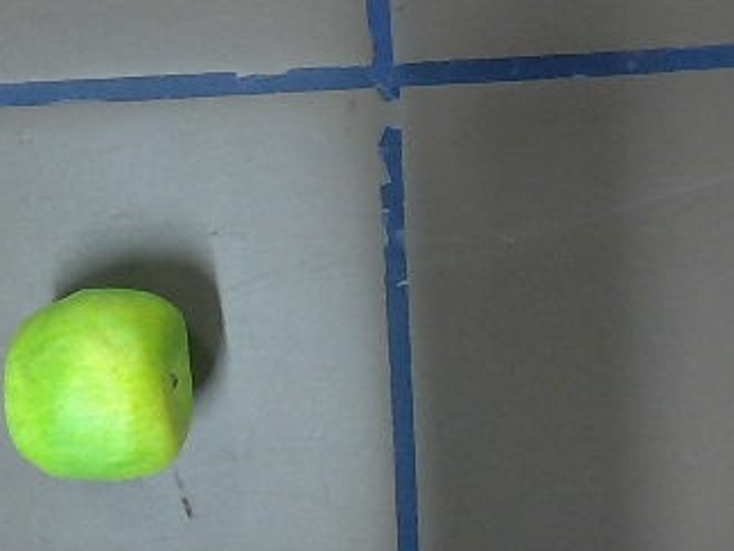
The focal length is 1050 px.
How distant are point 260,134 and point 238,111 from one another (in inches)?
0.53

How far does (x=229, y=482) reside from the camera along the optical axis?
484 mm

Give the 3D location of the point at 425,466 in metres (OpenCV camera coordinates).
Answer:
(0.027, 0.087, 0.483)

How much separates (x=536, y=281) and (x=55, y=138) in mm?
218

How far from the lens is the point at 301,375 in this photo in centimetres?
47.2

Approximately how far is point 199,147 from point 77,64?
0.203 ft

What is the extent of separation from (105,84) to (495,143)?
168 millimetres

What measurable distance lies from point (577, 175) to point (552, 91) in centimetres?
3.8

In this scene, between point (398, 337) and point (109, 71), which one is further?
point (398, 337)

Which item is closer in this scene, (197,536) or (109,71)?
(109,71)

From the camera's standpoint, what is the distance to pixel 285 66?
0.440 m

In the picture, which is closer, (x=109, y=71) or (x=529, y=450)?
(x=109, y=71)

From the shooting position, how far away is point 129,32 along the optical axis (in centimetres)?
43.5

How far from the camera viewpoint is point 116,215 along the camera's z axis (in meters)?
0.454

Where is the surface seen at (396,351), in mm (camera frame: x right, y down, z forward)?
(13, 34, 470)

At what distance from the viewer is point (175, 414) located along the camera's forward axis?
41.4 cm

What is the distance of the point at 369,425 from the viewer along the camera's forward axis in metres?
0.478

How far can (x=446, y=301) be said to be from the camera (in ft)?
1.525

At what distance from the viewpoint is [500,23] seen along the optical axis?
437 mm

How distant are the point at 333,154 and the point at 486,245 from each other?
7.8cm

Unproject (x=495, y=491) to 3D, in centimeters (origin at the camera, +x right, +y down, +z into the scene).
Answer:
(5.9, 9.9, 48.6)
